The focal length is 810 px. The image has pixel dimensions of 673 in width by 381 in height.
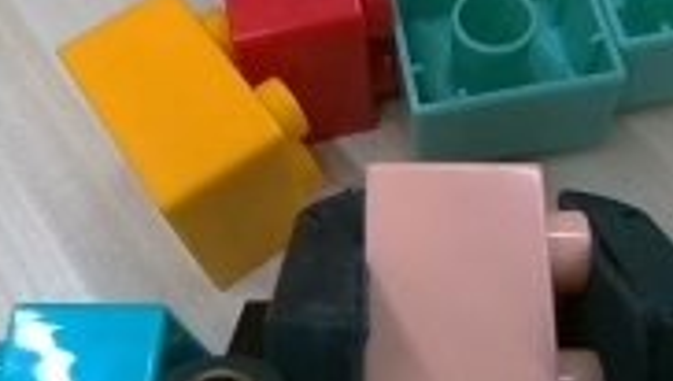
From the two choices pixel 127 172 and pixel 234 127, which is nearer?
pixel 234 127

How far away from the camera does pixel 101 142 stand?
0.145 metres

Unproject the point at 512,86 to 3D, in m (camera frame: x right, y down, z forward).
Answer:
(0.028, -0.017, 0.127)

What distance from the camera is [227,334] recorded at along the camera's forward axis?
12.7cm

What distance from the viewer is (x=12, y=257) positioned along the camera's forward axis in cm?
13.7

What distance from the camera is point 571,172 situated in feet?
0.434

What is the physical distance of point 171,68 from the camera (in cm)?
11.2

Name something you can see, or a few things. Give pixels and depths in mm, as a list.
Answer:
- pink brick (456, 312): 84 mm
- yellow brick (186, 131): 107 mm

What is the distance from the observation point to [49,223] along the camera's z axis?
0.139 metres

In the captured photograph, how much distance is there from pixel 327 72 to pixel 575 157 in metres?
0.045

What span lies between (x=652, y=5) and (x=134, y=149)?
0.083 meters

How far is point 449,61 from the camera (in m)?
0.135

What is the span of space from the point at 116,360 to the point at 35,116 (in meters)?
0.070

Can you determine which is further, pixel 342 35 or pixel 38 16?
pixel 38 16

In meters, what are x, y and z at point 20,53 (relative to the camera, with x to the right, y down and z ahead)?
(-0.059, -0.026, 0.156)

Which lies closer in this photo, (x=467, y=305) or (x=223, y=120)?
(x=467, y=305)

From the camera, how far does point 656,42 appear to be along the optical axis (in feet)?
0.382
